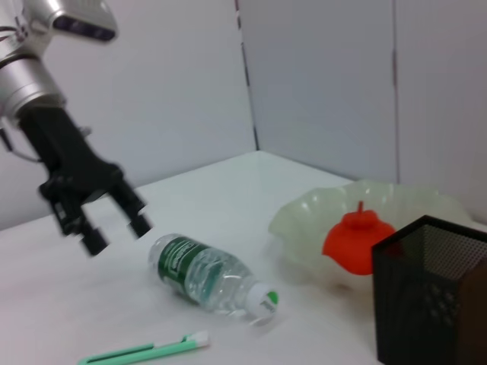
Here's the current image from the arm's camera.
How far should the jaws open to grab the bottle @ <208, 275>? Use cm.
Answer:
6.0 centimetres or so.
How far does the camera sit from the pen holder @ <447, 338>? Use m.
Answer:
It's about 0.324 metres away.
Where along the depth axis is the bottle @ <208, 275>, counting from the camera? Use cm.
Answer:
It's about 48.1 centimetres away.
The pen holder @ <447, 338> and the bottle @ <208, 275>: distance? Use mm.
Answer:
About 239 millimetres, straight-line.
